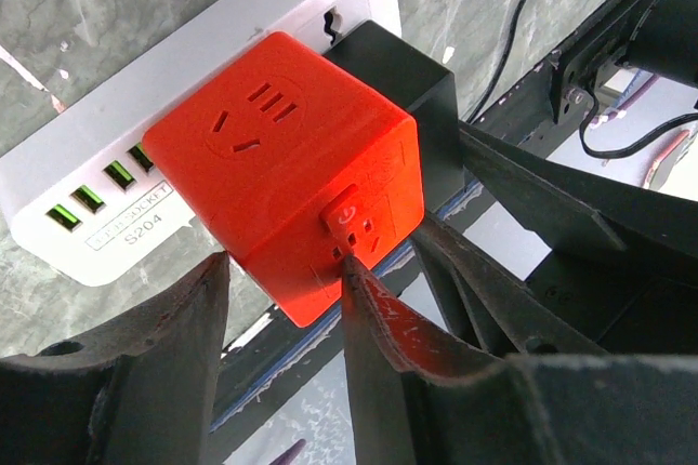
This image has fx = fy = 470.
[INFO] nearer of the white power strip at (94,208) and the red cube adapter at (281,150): the red cube adapter
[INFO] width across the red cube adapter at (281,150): 3.0 inches
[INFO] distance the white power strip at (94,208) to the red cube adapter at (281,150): 2.8 inches
